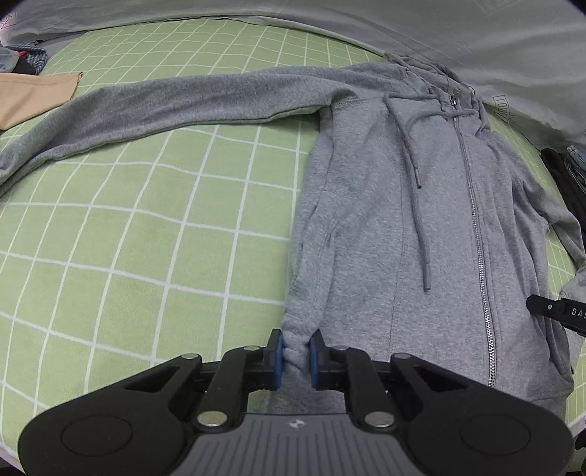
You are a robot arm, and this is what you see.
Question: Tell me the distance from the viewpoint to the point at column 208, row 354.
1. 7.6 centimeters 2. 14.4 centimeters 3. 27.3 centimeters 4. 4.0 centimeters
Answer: 2

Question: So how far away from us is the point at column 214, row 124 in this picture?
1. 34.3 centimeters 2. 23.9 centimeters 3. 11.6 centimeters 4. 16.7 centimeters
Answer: 2

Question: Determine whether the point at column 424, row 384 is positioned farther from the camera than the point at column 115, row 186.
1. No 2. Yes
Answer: 1

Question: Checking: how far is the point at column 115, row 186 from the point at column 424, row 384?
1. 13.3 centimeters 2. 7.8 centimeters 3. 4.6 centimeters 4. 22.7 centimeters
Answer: 4

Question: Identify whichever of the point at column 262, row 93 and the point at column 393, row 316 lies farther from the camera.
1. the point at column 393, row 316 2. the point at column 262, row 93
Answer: 2

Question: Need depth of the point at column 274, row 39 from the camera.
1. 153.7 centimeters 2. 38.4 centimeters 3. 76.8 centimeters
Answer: 2

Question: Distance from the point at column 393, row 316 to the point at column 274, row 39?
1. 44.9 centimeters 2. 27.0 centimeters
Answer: 1

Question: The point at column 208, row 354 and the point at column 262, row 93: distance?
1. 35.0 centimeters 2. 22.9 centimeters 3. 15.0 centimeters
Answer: 2

